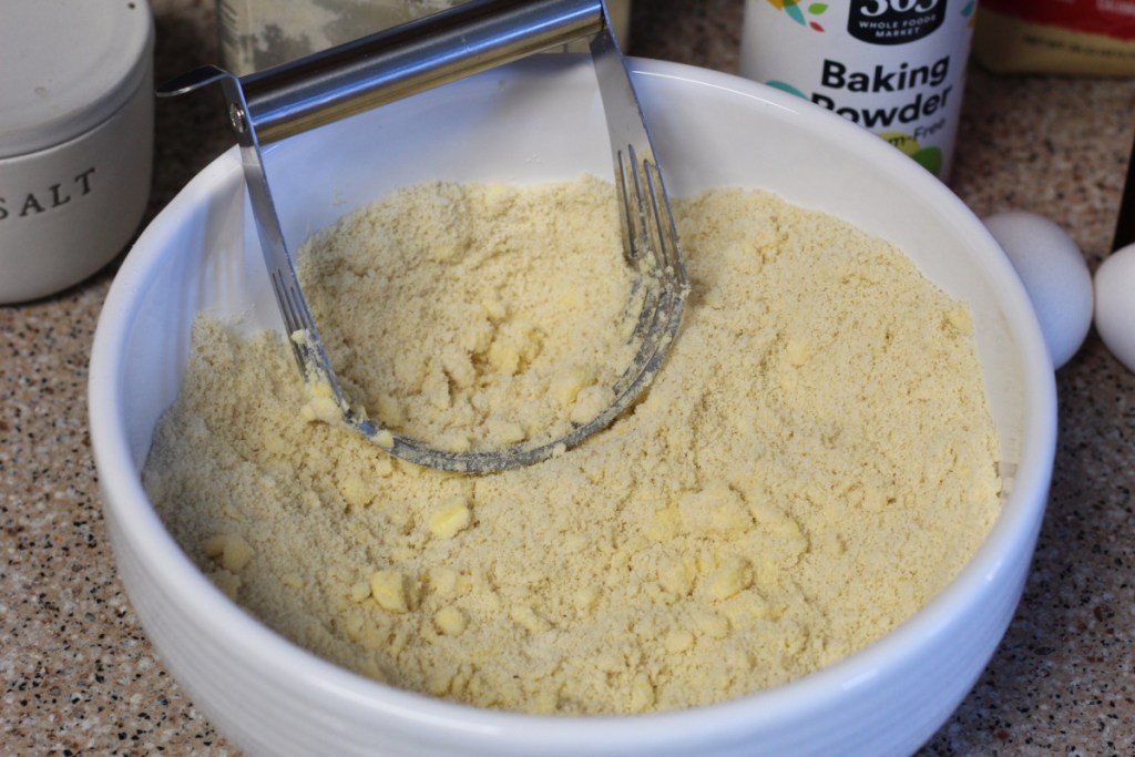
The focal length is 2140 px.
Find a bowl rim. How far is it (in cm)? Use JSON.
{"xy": [559, 726], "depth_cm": 50.8}
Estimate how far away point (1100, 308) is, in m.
0.70
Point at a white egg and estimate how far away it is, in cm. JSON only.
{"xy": [1049, 278], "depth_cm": 67.9}
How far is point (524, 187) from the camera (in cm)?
69.1
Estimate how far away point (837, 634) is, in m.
0.58
